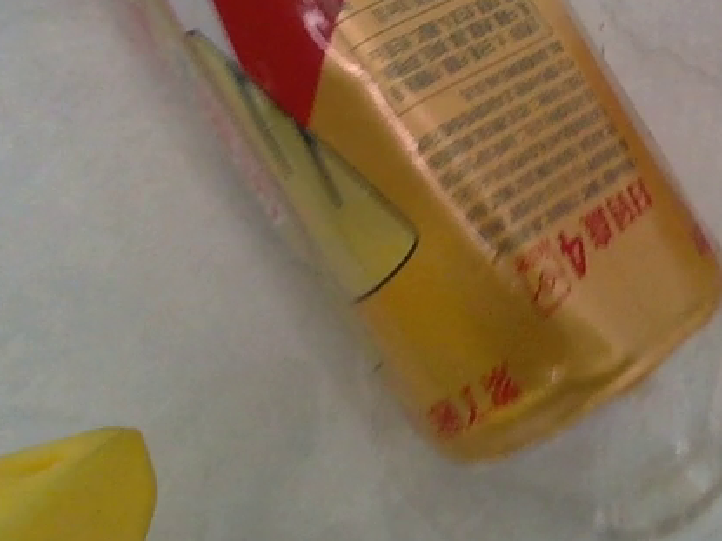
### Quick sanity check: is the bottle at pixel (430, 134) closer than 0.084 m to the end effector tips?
yes

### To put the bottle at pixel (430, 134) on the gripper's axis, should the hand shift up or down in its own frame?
up

